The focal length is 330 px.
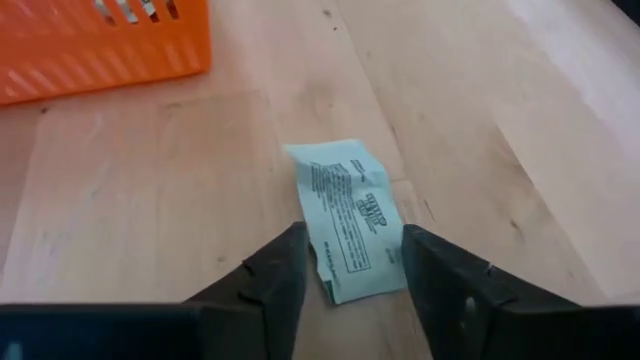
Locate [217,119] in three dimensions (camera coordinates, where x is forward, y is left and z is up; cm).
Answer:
(14.6, 4.7, 2.8)

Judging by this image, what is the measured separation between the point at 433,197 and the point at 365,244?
0.110ft

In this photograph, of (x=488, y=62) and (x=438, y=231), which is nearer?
(x=438, y=231)

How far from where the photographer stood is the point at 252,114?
0.483ft

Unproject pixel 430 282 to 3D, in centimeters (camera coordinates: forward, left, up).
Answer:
(8.4, -2.8, -2.6)

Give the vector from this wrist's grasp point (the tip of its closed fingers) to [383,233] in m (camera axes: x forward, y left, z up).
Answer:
(0.009, -0.012, 0.000)

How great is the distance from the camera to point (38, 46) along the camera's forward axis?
130mm

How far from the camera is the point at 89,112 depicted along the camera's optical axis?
148 mm

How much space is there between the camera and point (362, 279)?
113 mm

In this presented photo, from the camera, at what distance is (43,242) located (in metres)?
0.122

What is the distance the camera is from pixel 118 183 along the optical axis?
0.437ft

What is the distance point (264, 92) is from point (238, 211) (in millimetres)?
60

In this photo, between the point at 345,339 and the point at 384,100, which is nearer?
the point at 345,339

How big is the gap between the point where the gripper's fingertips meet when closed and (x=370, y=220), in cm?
1.4

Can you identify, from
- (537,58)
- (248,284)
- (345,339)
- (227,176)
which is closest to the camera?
(248,284)

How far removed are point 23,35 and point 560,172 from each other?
0.217m

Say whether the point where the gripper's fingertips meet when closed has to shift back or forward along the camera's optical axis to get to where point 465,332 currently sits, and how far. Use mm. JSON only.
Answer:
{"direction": "back", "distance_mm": 41}

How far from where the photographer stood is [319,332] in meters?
0.110

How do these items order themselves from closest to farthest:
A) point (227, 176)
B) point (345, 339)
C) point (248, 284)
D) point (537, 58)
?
point (248, 284) < point (345, 339) < point (227, 176) < point (537, 58)

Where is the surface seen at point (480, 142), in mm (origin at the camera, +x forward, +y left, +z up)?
(136, -66, 17)

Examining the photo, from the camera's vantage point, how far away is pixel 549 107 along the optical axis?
141mm

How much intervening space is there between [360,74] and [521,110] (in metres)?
0.074

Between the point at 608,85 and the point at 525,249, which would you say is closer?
the point at 525,249

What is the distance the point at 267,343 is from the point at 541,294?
0.176 feet

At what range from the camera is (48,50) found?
0.433 ft

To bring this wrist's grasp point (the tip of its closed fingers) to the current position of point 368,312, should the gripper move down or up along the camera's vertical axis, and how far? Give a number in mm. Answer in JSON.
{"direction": "down", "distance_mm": 27}

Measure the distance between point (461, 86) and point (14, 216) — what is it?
19.6 centimetres
